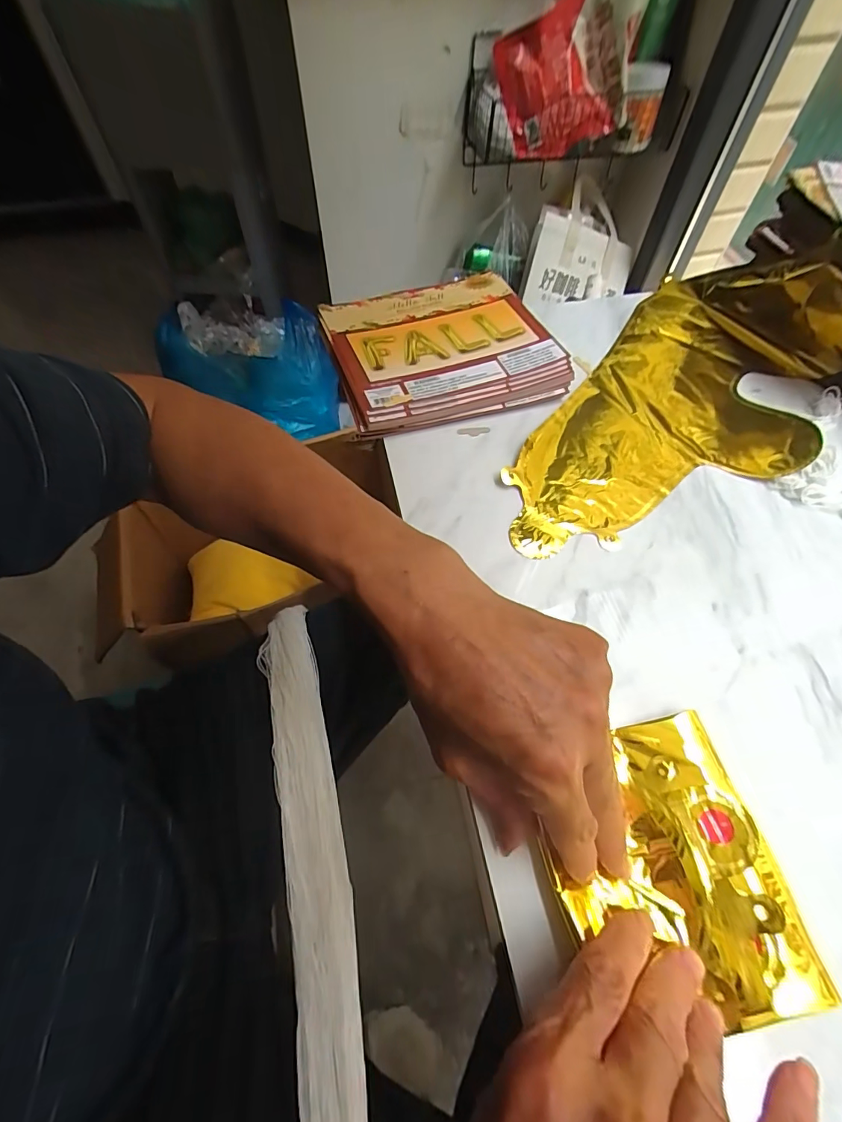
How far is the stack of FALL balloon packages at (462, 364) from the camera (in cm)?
43.3
